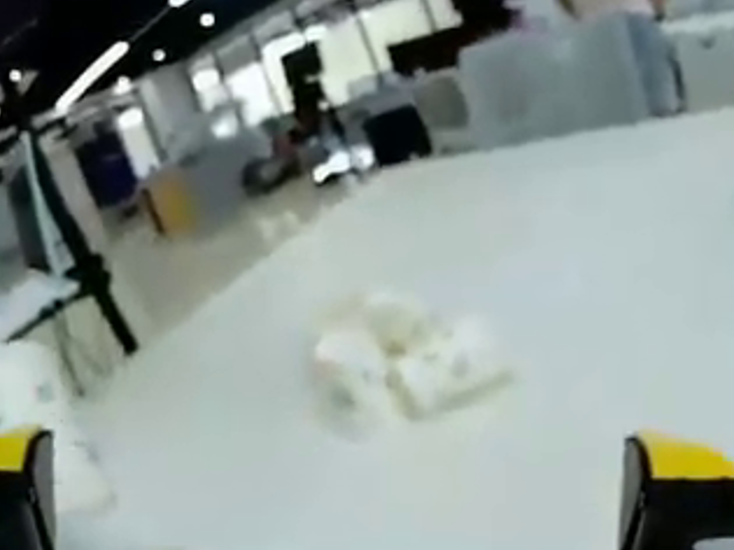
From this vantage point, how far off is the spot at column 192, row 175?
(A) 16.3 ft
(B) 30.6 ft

(A)

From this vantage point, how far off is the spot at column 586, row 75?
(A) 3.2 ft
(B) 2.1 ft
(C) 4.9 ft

(A)

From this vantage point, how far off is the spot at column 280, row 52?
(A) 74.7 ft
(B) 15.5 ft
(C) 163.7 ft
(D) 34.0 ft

(B)

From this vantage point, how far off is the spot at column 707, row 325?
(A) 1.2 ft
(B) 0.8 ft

(A)

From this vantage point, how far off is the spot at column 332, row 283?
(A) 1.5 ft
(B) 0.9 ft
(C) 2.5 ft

(C)

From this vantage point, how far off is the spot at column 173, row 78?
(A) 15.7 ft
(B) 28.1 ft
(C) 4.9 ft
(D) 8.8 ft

(A)

